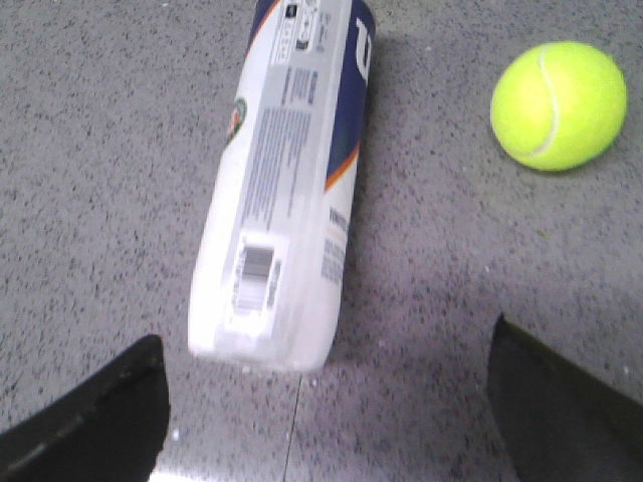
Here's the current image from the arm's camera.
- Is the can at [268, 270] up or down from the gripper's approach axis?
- down
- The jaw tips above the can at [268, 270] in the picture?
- no
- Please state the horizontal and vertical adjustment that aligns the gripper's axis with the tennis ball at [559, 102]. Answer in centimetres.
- right by 11.4 cm; up by 4.3 cm
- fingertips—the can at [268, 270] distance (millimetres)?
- 104 mm
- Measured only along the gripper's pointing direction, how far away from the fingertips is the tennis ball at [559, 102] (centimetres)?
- 15.5 cm
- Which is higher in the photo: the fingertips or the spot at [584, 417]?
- the fingertips
